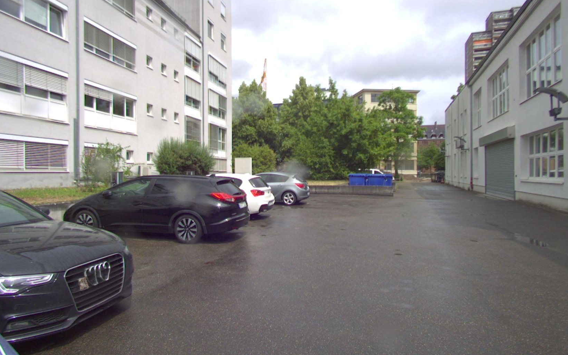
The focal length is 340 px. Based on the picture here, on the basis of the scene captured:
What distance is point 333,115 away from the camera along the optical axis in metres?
29.0

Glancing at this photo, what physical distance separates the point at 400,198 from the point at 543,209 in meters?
6.56

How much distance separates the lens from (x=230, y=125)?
3611 centimetres

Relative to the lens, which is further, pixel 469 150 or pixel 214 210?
pixel 469 150

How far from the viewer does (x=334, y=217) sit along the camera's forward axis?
11.3m

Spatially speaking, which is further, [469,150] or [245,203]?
[469,150]

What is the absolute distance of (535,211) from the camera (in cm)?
1252

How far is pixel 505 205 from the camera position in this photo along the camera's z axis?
47.9ft

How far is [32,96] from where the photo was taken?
45.7ft

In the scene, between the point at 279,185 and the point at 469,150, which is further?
the point at 469,150

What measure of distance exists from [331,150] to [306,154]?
2.15 meters

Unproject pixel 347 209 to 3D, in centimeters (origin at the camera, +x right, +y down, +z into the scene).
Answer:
(257, 127, 1415)

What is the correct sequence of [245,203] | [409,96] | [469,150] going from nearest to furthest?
[245,203] → [469,150] → [409,96]

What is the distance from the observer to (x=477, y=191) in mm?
27165

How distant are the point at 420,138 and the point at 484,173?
111 ft

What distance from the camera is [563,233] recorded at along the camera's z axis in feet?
27.6

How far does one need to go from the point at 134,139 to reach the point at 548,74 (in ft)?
68.5

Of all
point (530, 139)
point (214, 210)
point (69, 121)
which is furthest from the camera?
point (530, 139)

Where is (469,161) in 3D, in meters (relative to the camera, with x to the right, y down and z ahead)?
(15.40, -1.27, 29.34)

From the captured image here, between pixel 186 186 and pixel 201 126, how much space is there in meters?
22.9

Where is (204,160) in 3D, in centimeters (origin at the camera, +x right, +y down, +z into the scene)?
(-434, -90, 1839)

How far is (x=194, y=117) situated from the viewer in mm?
27755

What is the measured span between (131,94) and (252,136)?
79.1ft
